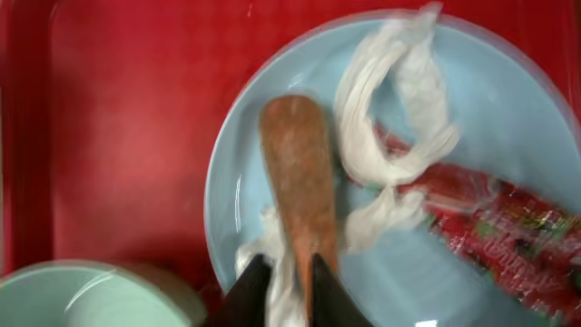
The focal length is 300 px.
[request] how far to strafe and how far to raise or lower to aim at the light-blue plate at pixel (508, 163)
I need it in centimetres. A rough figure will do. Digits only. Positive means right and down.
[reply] [11, -1]
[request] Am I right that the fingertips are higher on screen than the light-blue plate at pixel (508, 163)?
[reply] Nope
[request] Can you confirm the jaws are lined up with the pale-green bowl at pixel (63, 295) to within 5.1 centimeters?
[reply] Nope
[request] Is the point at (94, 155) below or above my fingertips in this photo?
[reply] Above
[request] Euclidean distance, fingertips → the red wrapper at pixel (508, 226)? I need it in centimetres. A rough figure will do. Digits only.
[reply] 12
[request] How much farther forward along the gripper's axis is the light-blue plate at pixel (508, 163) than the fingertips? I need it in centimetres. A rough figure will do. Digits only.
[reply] 7
